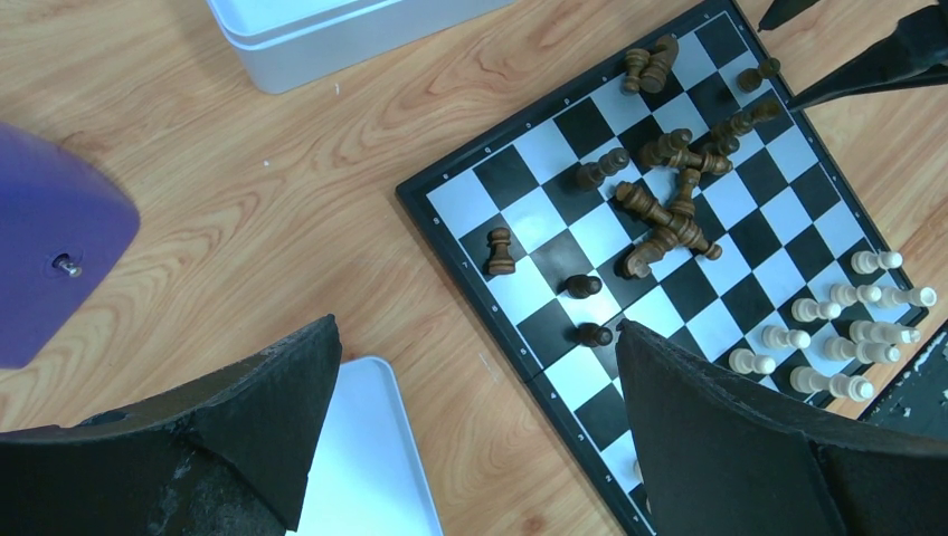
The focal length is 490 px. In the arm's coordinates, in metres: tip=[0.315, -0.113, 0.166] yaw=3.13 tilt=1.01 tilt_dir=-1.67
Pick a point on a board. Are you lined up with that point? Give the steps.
Board: pixel (781, 212)
Going straight down, the gripper lands at: (442, 328)
Offset right in the image ≈ 0.235 m
Offset up in the image ≈ 0.083 m
Image right, in the arm's axes = (cos(yaw), sin(yaw)) = (cos(3.13), sin(3.13)) = (-1.000, 0.012)
Image up, in the arm's axes = (-sin(yaw), cos(yaw)) = (-0.012, -1.000)
Move = offset right × image right + offset up × image up = 0.235 × (-1.000, 0.012) + 0.083 × (-0.012, -1.000) = (-0.236, -0.080) m
Target = tip + move = (0.315, -0.113) + (-0.236, -0.080) = (0.079, -0.193) m
Distance to move = √((-0.236)² + (-0.080)²) = 0.249 m
Lined up (within 0.02 m)? 0.249 ≥ 0.02, so no
